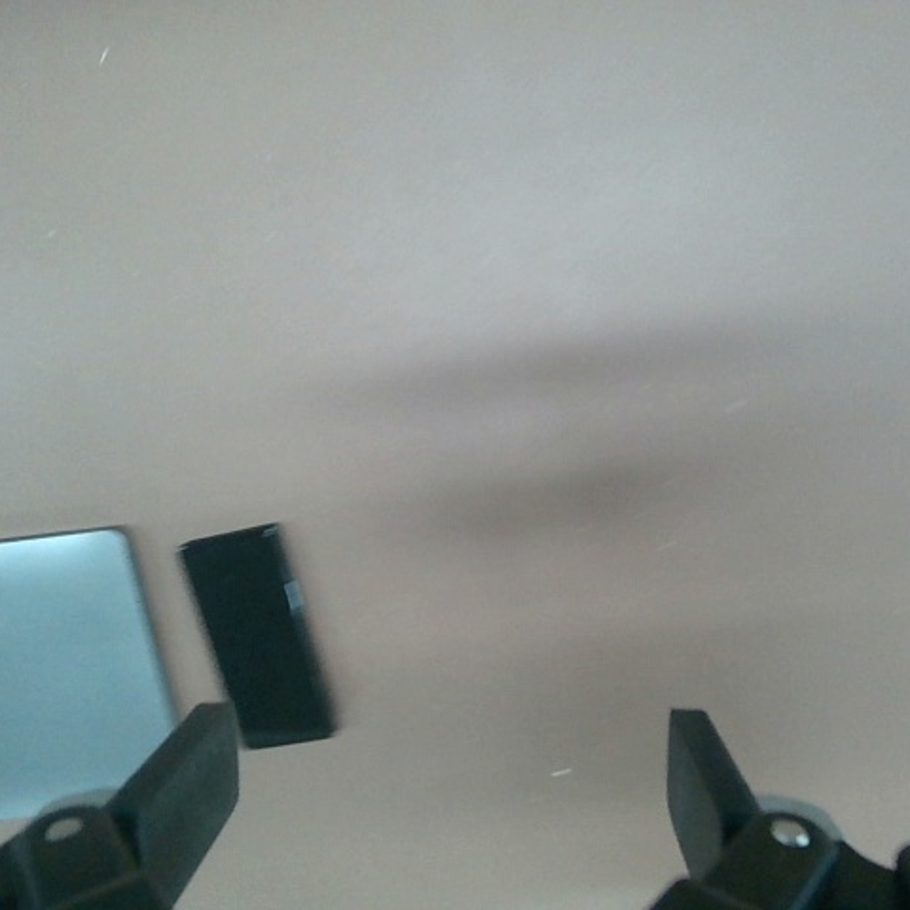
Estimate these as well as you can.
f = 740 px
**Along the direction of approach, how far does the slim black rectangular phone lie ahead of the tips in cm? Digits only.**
33.4

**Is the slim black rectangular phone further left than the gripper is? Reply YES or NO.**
YES.

